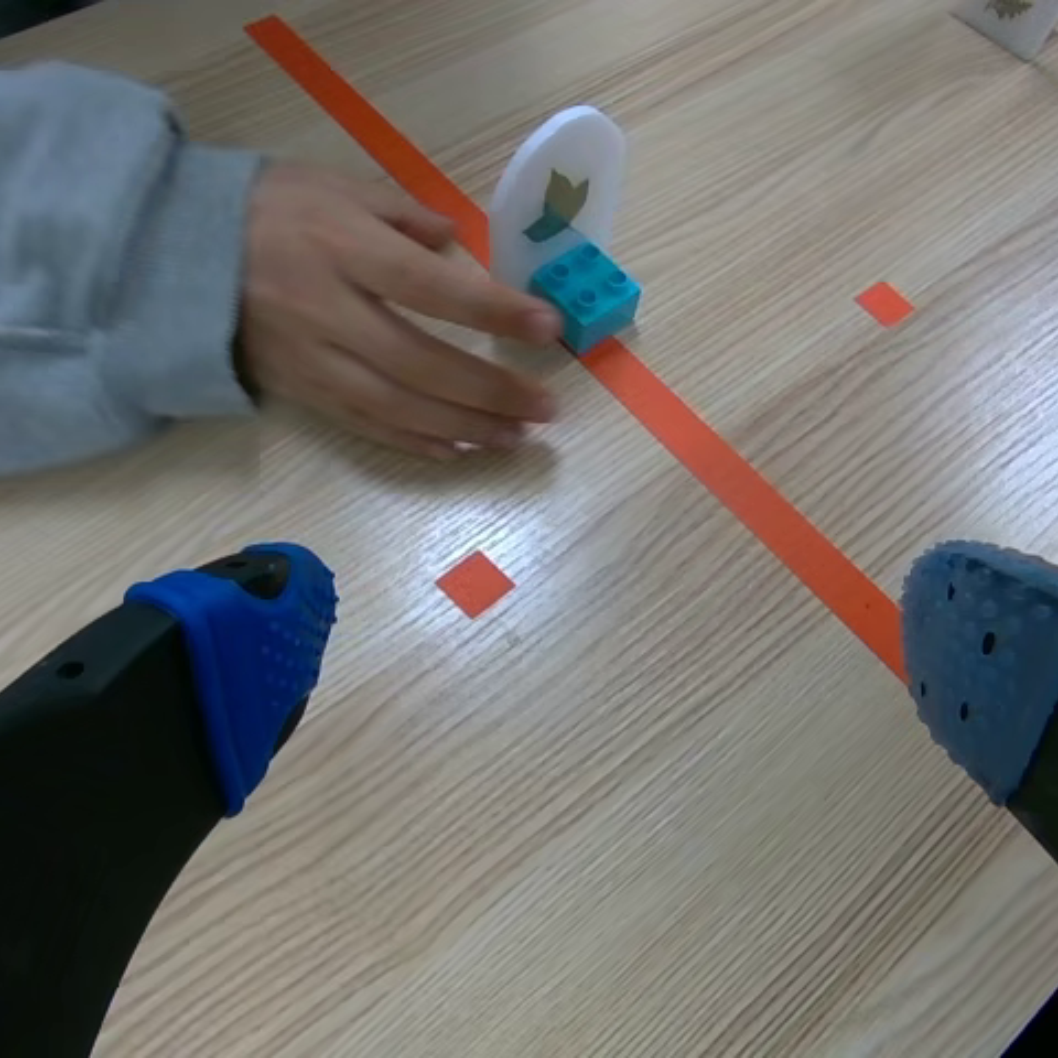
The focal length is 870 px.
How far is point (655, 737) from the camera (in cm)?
27.9
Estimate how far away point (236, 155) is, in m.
0.295
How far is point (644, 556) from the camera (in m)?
0.307
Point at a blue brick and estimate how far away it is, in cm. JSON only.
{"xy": [594, 296], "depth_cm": 33.1}
